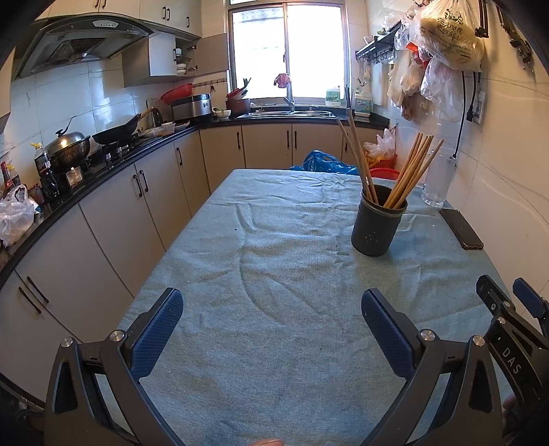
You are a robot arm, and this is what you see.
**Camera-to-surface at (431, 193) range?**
18.5 in

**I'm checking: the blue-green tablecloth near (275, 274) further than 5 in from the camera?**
Yes

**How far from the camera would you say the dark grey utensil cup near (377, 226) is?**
11.9 in

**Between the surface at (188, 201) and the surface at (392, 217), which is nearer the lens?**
The surface at (392, 217)

